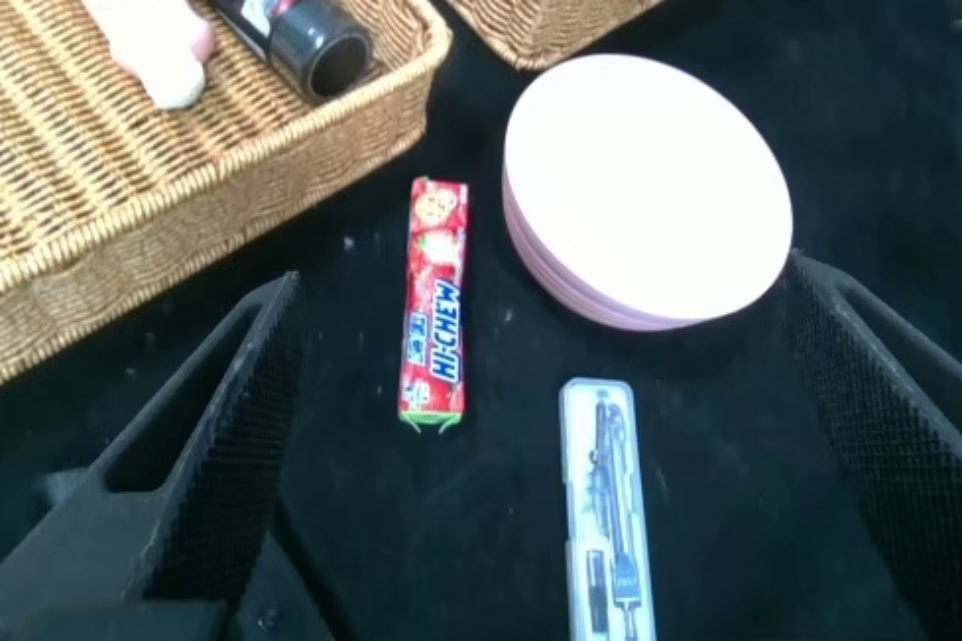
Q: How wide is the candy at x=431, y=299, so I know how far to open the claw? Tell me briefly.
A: About 2.5 cm, judging by the image.
